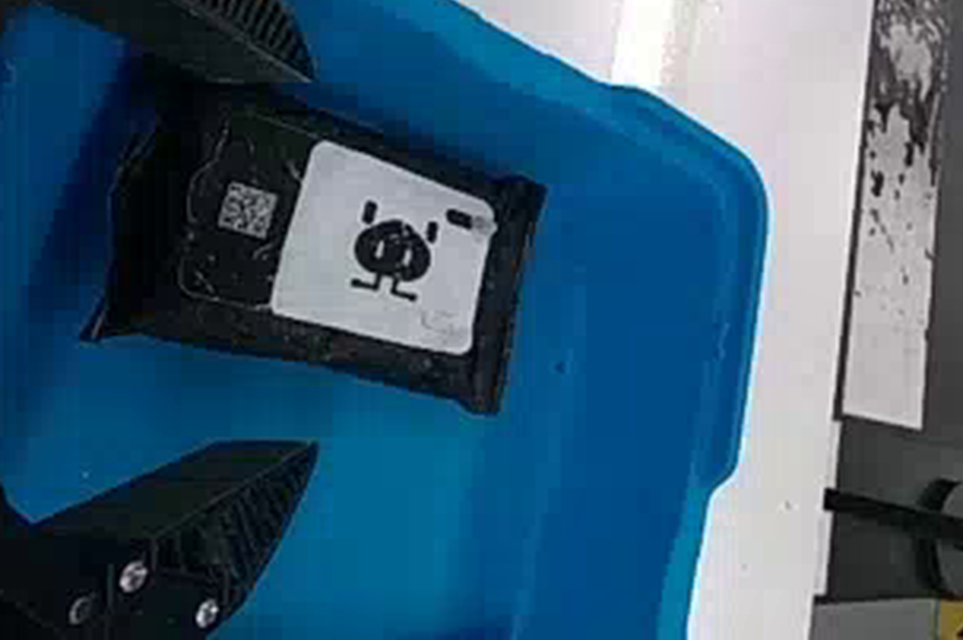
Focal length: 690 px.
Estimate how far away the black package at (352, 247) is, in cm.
21.4
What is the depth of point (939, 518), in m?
1.30
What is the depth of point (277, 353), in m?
0.20
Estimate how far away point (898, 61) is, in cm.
195.9
